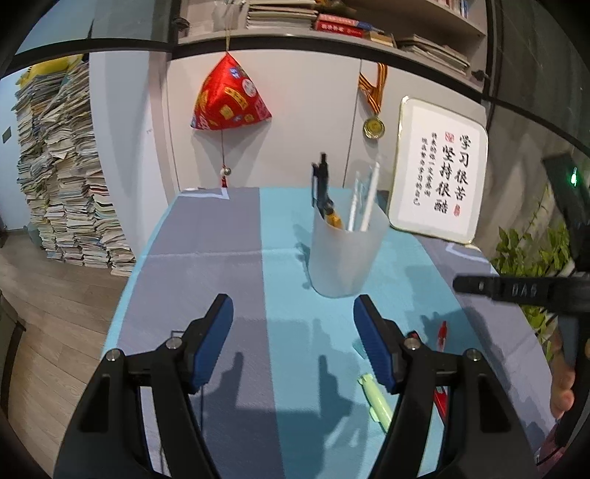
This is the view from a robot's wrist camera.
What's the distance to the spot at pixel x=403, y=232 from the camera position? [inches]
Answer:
14 in, roughly.
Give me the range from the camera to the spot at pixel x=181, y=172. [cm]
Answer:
Around 60 cm.
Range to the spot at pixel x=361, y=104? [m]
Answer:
Estimated at 0.52 m.
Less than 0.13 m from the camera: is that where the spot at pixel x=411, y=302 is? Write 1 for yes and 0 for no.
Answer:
0
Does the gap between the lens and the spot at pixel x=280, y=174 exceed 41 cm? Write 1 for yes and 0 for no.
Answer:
1
